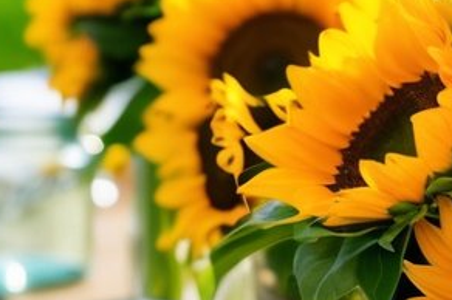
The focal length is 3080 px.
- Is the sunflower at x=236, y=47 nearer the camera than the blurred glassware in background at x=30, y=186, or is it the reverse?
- The sunflower
